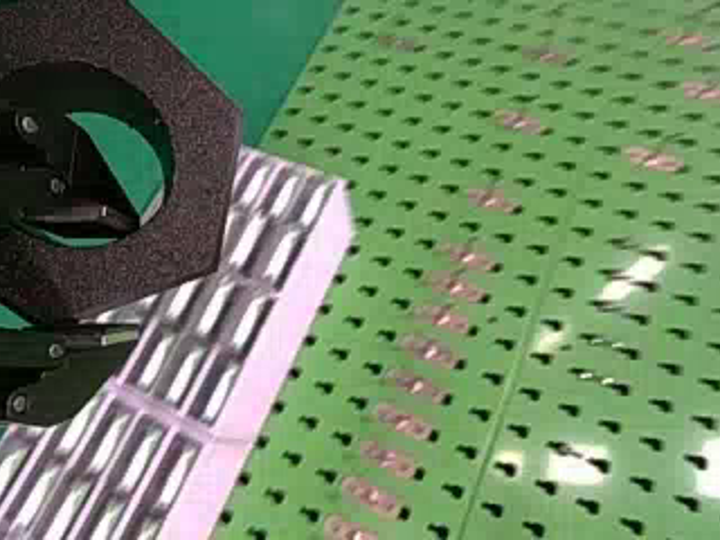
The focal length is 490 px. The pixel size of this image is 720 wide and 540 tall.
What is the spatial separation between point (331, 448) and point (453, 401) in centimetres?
16.9

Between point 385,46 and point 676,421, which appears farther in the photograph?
point 385,46

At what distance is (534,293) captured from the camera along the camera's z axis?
26.93 inches

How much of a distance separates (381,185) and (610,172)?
343mm

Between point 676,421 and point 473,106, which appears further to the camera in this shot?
point 473,106

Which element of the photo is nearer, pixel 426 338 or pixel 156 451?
pixel 156 451

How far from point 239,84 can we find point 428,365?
0.48 meters

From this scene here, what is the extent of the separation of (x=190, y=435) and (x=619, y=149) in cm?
72.3

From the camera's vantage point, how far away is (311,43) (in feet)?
2.83

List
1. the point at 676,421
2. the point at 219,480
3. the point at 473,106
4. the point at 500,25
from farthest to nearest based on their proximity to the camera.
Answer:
the point at 500,25 > the point at 473,106 > the point at 676,421 > the point at 219,480

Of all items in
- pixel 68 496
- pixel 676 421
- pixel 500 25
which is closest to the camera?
pixel 68 496

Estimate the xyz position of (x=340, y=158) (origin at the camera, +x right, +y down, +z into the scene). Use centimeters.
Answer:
(-3.2, -18.1, 79.0)

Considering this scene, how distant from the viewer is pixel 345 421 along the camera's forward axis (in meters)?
0.64

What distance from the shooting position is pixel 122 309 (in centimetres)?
53.7

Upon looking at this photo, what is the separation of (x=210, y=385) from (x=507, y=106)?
62.9 centimetres

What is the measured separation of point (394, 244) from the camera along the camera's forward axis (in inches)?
28.62

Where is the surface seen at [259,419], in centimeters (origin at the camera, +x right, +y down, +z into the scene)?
(-13.1, 19.5, 62.6)

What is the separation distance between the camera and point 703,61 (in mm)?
806

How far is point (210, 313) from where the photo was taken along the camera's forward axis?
0.52 metres

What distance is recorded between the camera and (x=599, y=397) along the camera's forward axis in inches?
24.74

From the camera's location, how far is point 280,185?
0.59 meters

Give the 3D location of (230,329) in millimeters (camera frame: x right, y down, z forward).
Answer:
(-140, 64, 518)

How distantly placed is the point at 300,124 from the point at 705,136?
62.8 cm
